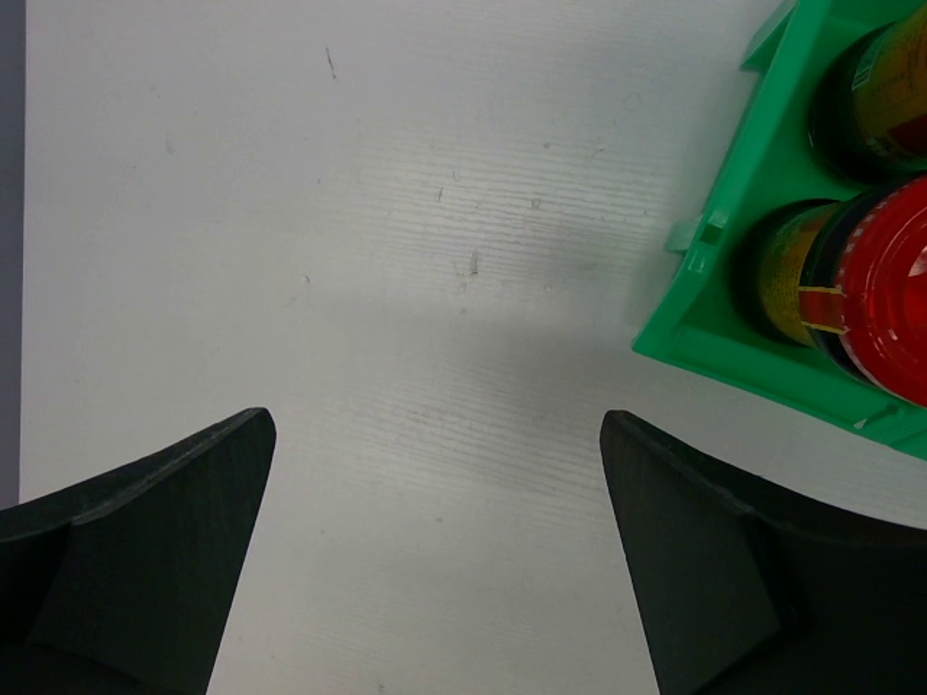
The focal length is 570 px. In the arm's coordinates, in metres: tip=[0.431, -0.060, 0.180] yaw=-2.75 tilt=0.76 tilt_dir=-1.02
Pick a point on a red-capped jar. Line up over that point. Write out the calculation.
Red-capped jar: pixel (832, 271)
Where the gripper would land: (492, 349)
Offset right in the picture ≈ 0.107 m
Offset up in the picture ≈ 0.040 m
Picture right, in the arm's axes = (cos(yaw), sin(yaw)) = (cos(-2.75), sin(-2.75)) = (-0.924, -0.382)
Picture up, in the arm's axes = (-sin(yaw), cos(yaw)) = (0.382, -0.924)
Move = offset right * picture right + offset up * picture up = 0.107 * (-0.924, -0.382) + 0.040 * (0.382, -0.924) = (-0.084, -0.078) m
Target = tip + move = (0.431, -0.060) + (-0.084, -0.078) = (0.347, -0.138) m
Length of the move = sqrt((-0.084)^2 + (-0.078)^2) = 0.115 m
Lined up to begin with (within 0.02 m)? 0.115 >= 0.02, so no
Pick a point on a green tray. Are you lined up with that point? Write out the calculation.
Green tray: pixel (777, 377)
Where the gripper would land: (492, 349)
Offset right in the picture ≈ 0.128 m
Offset up in the picture ≈ -0.003 m
Picture right, in the arm's axes = (cos(yaw), sin(yaw)) = (cos(-2.75), sin(-2.75)) = (-0.924, -0.382)
Picture up, in the arm's axes = (-sin(yaw), cos(yaw)) = (0.382, -0.924)
Move = offset right * picture right + offset up * picture up = 0.128 * (-0.924, -0.382) + (-0.003) * (0.382, -0.924) = (-0.119, -0.046) m
Target = tip + move = (0.431, -0.060) + (-0.119, -0.046) = (0.312, -0.106) m
Length of the move = sqrt((-0.119)^2 + (-0.046)^2) = 0.128 m
Lined up (within 0.02 m)? 0.128 >= 0.02, so no
